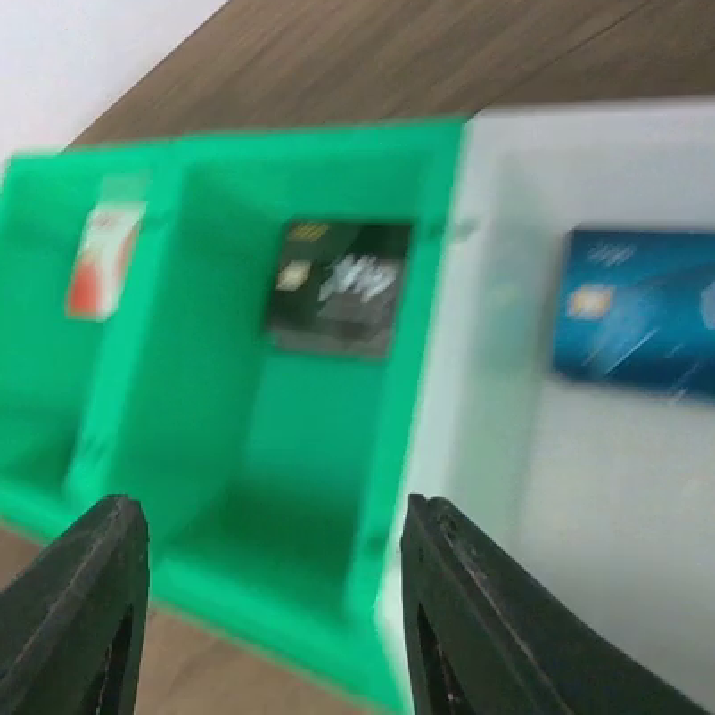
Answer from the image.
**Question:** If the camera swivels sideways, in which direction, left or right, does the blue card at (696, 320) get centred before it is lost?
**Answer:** Right.

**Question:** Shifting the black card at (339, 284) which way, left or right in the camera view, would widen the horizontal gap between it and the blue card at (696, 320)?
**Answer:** Left.

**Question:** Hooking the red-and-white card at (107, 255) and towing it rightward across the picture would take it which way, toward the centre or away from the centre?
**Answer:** Toward the centre.

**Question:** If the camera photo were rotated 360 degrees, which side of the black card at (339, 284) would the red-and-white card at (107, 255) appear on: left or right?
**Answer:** Left.

